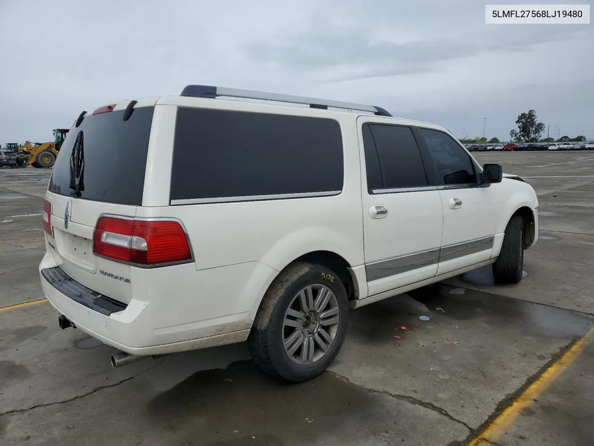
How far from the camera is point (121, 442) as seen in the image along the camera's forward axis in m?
2.61

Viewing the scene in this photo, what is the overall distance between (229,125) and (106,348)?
7.36 ft

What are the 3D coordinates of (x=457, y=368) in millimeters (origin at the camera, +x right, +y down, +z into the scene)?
(1181, 1065, 3402)

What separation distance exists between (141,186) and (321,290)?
139 centimetres

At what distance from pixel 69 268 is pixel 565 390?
135 inches

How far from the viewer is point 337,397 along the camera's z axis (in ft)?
9.97

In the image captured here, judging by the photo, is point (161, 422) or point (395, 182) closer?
point (161, 422)

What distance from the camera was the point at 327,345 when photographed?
3.32m

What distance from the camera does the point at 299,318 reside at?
10.2 feet

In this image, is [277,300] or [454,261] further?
[454,261]

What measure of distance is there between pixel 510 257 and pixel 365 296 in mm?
2399

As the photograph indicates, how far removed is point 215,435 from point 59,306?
1377mm

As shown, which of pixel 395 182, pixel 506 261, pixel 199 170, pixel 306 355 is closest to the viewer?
pixel 199 170

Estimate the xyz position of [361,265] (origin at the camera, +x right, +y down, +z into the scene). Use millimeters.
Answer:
(484, 314, 3461)

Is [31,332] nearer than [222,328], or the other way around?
[222,328]

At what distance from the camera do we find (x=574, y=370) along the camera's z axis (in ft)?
10.9

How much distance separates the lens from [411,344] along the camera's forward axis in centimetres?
381

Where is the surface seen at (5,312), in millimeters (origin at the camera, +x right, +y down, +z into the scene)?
(-2911, 893, 4629)

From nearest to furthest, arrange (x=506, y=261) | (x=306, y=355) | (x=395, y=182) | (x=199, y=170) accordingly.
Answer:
(x=199, y=170) < (x=306, y=355) < (x=395, y=182) < (x=506, y=261)

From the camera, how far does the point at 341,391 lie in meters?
3.11

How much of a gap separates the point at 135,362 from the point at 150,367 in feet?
0.77

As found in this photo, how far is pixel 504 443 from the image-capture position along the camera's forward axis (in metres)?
2.53

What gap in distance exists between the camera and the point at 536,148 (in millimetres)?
79938
